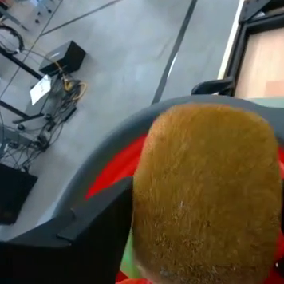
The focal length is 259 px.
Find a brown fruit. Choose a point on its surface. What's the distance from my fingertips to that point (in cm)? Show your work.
Where the fingertips would meet: pixel (204, 188), depth ~ 11.0 cm
Brown fruit: pixel (204, 192), depth ~ 8.6 cm
Ahead = object depth - fingertip depth = 8.6 - 11.0 = -2.4 cm
Right of the fingertips ~ -0.2 cm
Down from the fingertips ~ -0.3 cm
Straight-line distance = sqrt(ahead**2 + right**2 + down**2) = sqrt((-2.4)**2 + (-0.2)**2 + (-0.3)**2) = 2.4 cm
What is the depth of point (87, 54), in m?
3.099
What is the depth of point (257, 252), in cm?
8.2
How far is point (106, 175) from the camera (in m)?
0.207
